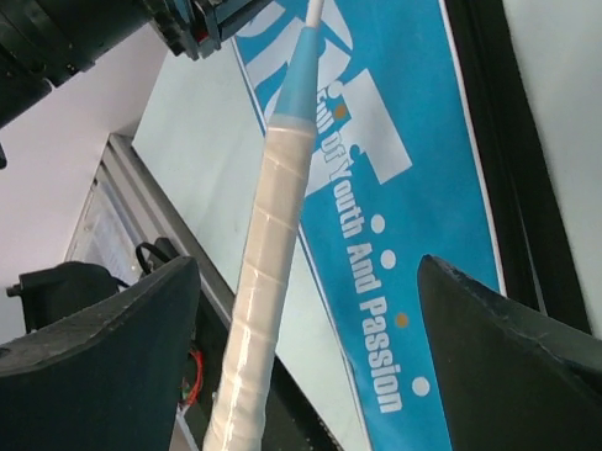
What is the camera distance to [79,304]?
0.369 metres

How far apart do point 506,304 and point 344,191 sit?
238 mm

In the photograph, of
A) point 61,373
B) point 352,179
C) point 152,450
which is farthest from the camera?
point 352,179

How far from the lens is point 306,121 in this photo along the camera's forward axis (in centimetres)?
18.1

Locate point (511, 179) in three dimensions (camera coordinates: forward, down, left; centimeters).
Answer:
(25.6, -2.5, -11.3)

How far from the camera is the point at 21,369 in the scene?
0.224ft

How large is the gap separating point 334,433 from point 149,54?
19.80 inches

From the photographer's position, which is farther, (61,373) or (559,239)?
(559,239)

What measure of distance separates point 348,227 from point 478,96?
11.8cm

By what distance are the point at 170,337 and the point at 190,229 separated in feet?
1.250

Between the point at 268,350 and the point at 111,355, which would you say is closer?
the point at 111,355

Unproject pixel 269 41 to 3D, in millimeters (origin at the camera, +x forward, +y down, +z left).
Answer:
(405, -157, 27)

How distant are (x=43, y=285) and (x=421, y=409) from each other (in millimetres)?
284

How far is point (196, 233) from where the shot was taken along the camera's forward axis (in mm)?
485

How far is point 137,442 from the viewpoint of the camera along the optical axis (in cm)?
10.0

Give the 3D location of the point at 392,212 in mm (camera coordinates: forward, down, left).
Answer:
(304, -8, -58)

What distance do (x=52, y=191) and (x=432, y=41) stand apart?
1.854 feet

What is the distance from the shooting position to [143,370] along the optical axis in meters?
0.103

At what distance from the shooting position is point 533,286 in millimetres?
244

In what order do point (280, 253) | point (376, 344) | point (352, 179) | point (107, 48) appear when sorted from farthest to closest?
point (352, 179) → point (376, 344) → point (107, 48) → point (280, 253)

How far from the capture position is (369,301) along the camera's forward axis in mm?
311

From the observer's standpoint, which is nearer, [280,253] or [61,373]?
[61,373]

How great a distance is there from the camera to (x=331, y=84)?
13.70 inches
